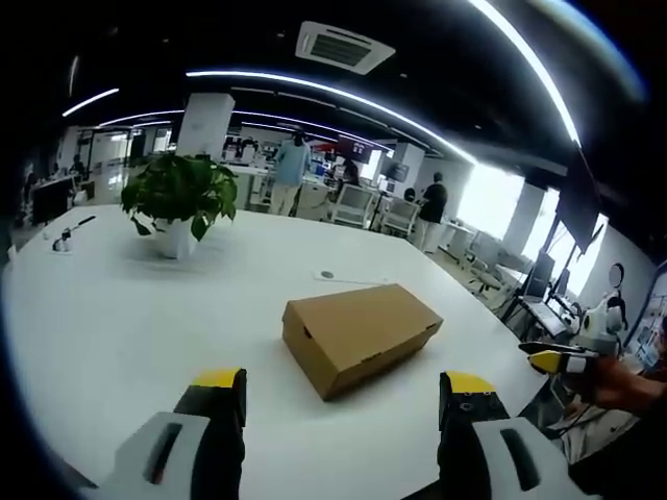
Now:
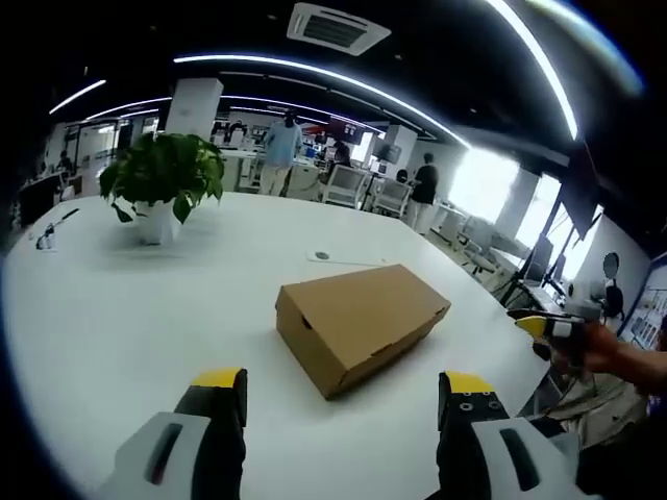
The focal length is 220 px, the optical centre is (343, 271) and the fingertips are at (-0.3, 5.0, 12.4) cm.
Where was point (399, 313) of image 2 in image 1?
[392, 326]
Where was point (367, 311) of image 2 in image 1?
[362, 325]
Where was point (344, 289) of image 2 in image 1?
[343, 305]
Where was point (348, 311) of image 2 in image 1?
[345, 324]
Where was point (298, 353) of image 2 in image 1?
[301, 360]
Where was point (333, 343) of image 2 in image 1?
[329, 350]
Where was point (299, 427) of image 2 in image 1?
[298, 426]
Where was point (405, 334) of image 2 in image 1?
[396, 345]
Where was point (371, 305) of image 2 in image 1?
[366, 320]
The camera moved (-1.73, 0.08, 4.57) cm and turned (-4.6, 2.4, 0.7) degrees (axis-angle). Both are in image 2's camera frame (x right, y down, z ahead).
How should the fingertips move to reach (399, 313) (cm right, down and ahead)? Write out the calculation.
In image 1: (392, 326)
Lens distortion: small
Without the rotation = (392, 326) rotated by (4.6, -2.4, -0.7) degrees = (382, 307)
Disparity in x = 382 − 399 = -17 px
Pixels from centre = 382 − 343 = 39 px
Depth = (focal length × move right − pixels from centre × move ahead) / disparity = (220 × (-1.73) − 39 × 4.57) / (-17) = (-380.6 − 178.23) / (-17) = -558.83 / (-17) = 32.9 cm
Right of the camera ≈ 8.7 cm
Down from the camera ≈ 6.4 cm
Offset = (right, down, depth) − fingertips = (8.7, 6.4, 32.9) − (-0.3, 5.0, 12.4) = (9.0, 1.4, 20.5) cm
Is that point where the fingertips would close? no
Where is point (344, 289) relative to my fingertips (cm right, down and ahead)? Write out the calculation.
In image 1: (343, 305)
Lens distortion: small
Without the rotation = (343, 305) rotated by (4.6, -2.4, -0.7) degrees = (334, 287)
Disparity in x = 334 − 344 = -10 px
Pixels from centre = 334 − 343 = -9 px
Depth = (focal length × move right − pixels from centre × move ahead) / disparity = (220 × (-1.73) − (-9) × 4.57) / (-10) = (-380.6 − (-41.13)) / (-10) = -339.47 / (-10) = 33.9 cm
Right of the camera = (x − centre x) × depth / focal length = (344 − 343) × 33.9 / 220 = 0.2 cm
Down from the camera = (y − centre y) × depth / focal length = (289 − 271) × 33.9 / 220 = 2.8 cm
Offset = (right, down, depth) − fingertips = (0.2, 2.8, 33.9) − (-0.3, 5.0, 12.4) = (0.5, -2.2, 21.5) cm
Is that point where the fingertips would close? no
